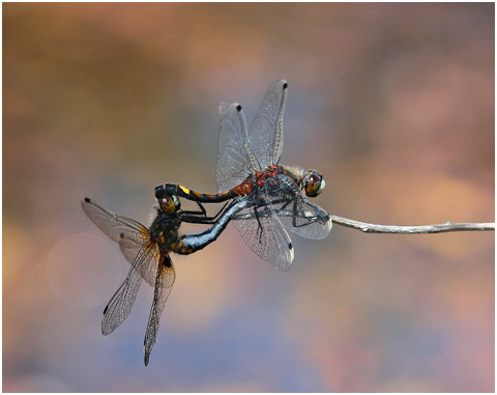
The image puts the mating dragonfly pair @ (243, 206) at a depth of 15.2 centimeters.
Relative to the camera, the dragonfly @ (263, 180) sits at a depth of 15.7 centimeters.
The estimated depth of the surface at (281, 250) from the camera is 15.1 centimeters.
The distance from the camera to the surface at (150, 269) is 14.7 centimeters.
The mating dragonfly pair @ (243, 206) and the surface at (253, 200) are 0.3 centimeters apart.
